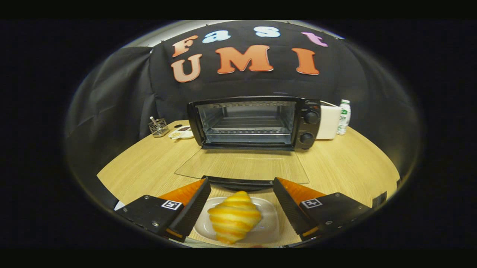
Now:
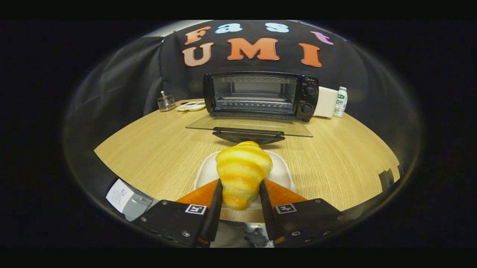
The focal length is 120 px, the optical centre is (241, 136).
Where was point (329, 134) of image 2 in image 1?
[331, 164]
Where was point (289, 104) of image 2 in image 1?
[287, 133]
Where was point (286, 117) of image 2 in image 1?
[284, 149]
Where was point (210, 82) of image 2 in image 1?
[196, 112]
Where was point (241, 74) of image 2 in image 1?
[231, 100]
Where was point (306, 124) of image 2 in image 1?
[306, 153]
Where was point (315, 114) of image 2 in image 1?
[316, 139]
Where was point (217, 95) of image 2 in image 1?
[206, 126]
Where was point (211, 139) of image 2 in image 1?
hidden
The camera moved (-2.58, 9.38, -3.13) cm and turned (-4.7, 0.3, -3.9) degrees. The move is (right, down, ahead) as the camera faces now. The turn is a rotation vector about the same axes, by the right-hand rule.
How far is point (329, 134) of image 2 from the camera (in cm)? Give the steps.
In image 1: (331, 164)
Lens distortion: too large to triangulate
Depth by eye ≈ 30.2 cm
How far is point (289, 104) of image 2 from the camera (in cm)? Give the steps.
In image 1: (287, 133)
Lens distortion: too large to triangulate
Depth by eye ≈ 36.6 cm
